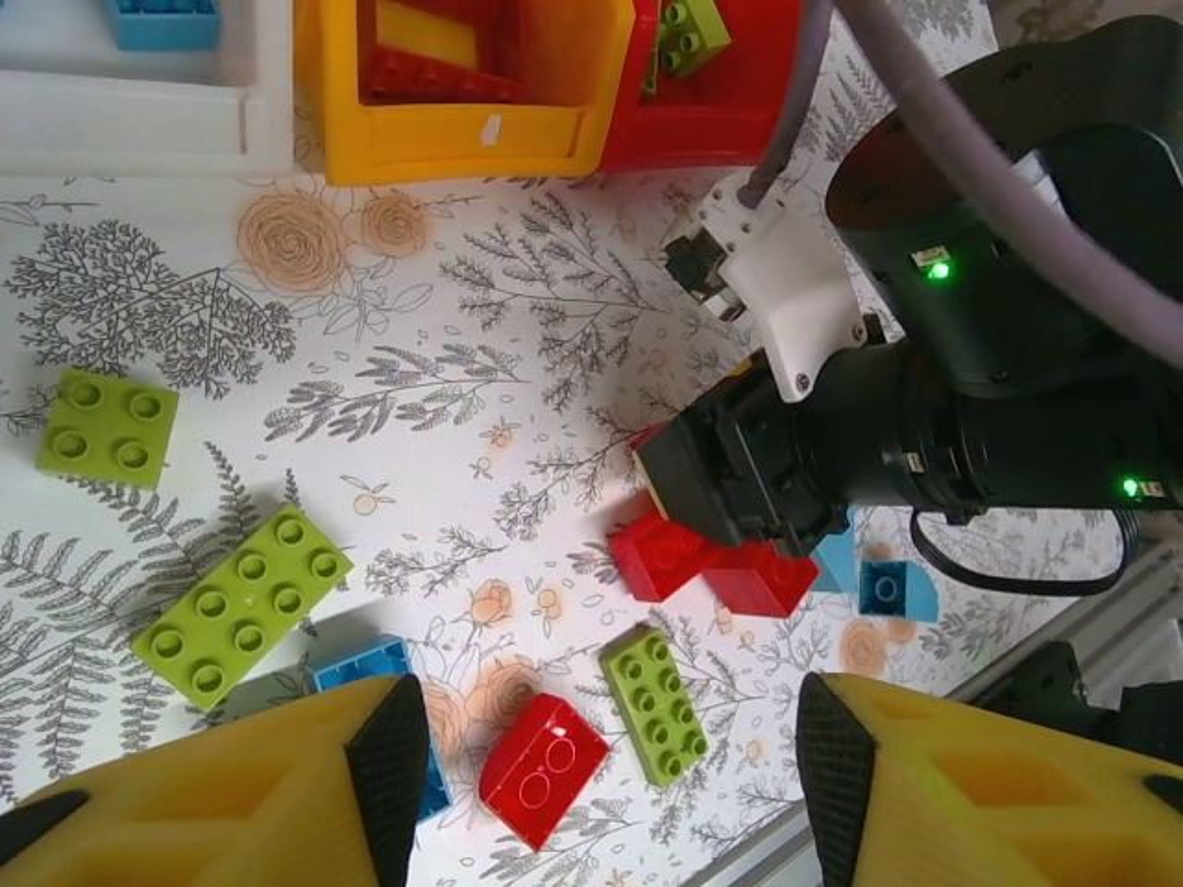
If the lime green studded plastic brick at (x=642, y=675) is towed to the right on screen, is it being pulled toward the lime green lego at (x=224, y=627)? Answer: no
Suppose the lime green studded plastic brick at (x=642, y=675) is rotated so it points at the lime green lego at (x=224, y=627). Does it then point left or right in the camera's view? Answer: left
